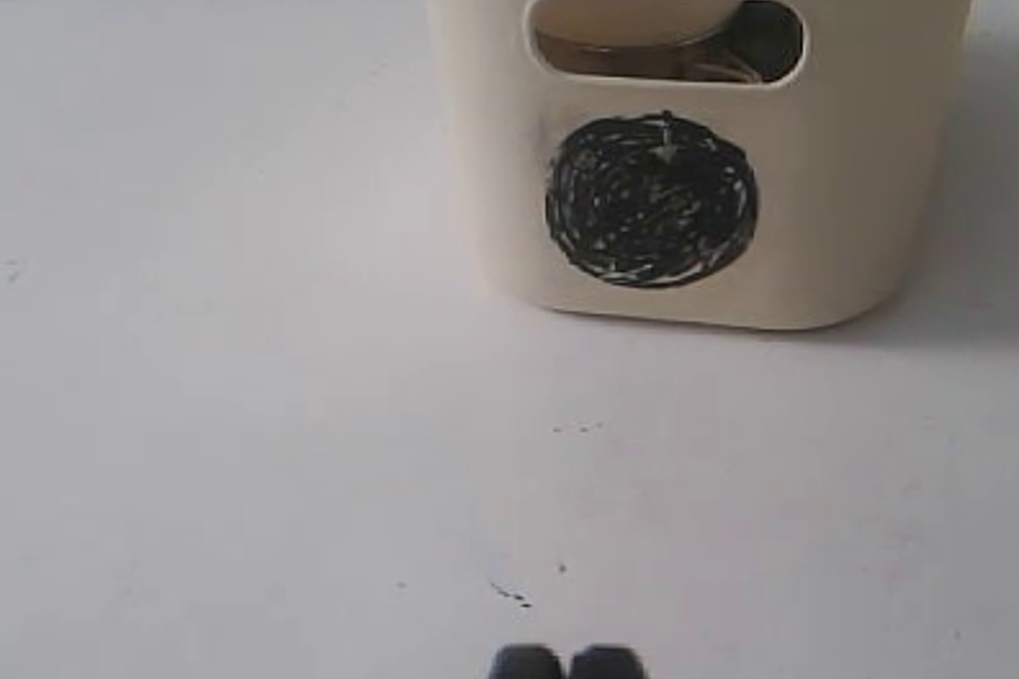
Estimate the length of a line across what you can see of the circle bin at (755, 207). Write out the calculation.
True size ~ 15.2 cm
Opposite edges: (441, 84), (950, 84)
Apparent size = 950 - 441 = 509 px
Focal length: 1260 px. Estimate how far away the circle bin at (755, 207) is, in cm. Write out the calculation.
Depth = focal length * true size / apparent size = 1260 * 15.2 / 509 = 37.6 cm
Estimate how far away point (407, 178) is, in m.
0.52
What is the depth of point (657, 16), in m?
0.38
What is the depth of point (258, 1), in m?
0.68
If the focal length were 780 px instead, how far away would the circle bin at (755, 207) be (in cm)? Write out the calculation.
Depth = focal length * true size / apparent size = 780 * 15.2 / 509 = 23.3 cm
